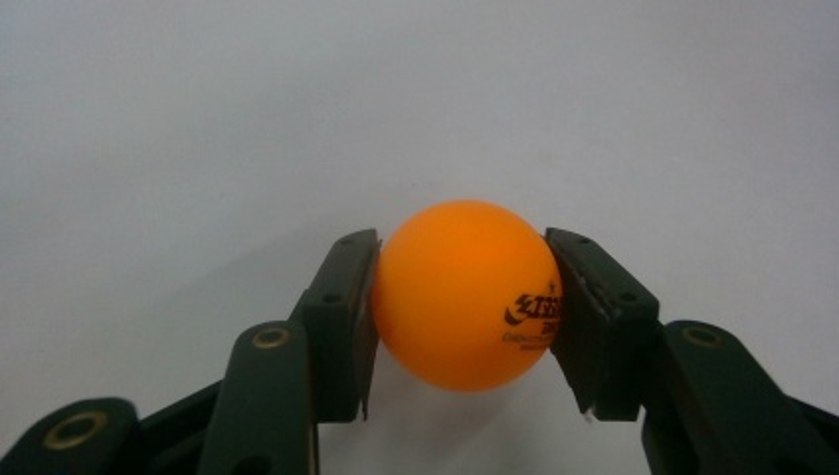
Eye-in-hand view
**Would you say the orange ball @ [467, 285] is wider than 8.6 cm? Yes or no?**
No

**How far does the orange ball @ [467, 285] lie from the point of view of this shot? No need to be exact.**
The orange ball @ [467, 285] sits about 7 cm away.

